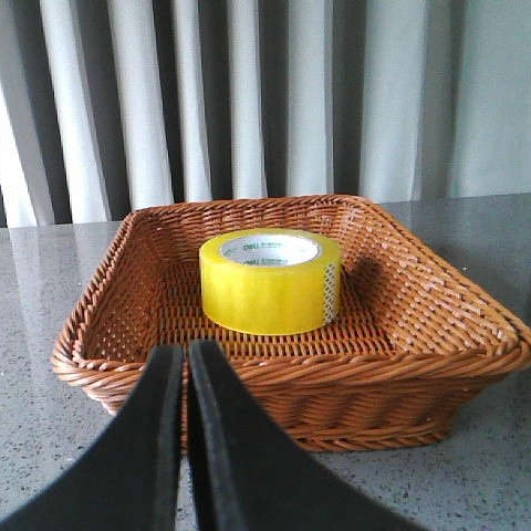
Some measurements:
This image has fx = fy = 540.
Which way does the tape have to go in the picture to reach the brown basket seen at (381, 378)? Up or down?
down
If the brown basket seen at (381, 378) stays put, does the tape need a nudge closer to the camera or farther from the camera to meet it?
closer
Going by the photo, to move the brown basket seen at (381, 378) to where the tape is, would you go right or left?
left
